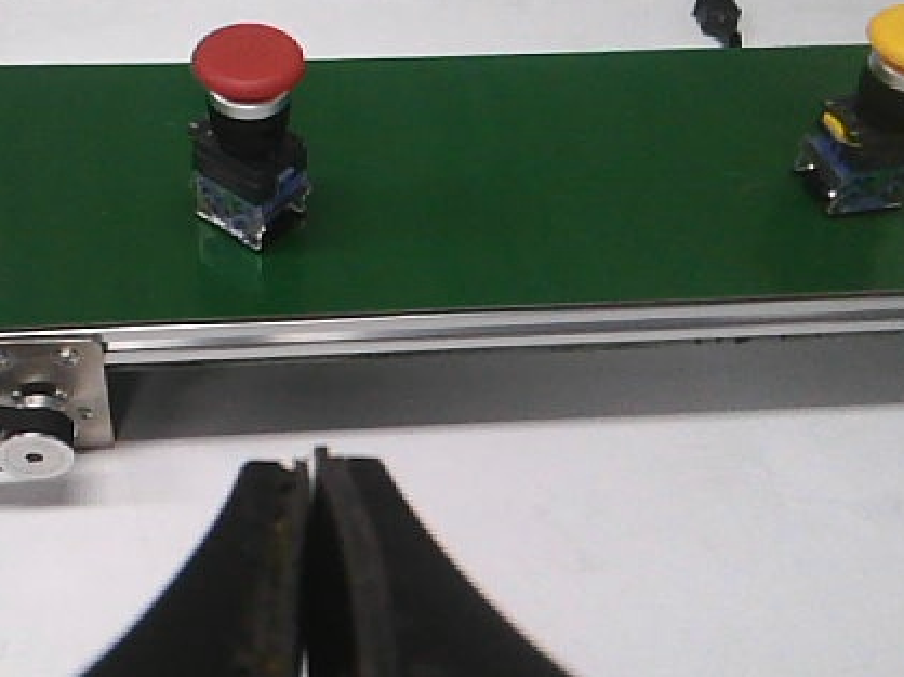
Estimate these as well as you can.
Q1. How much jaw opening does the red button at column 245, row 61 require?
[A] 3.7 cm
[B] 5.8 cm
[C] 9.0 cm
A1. A

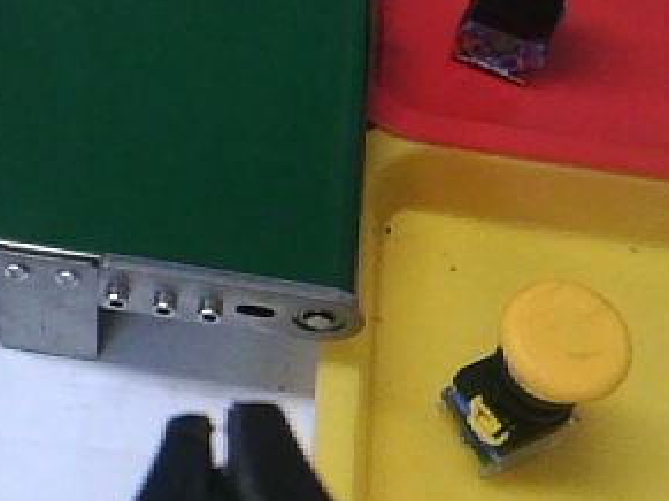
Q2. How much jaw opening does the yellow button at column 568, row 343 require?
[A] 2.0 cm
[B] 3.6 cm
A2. B

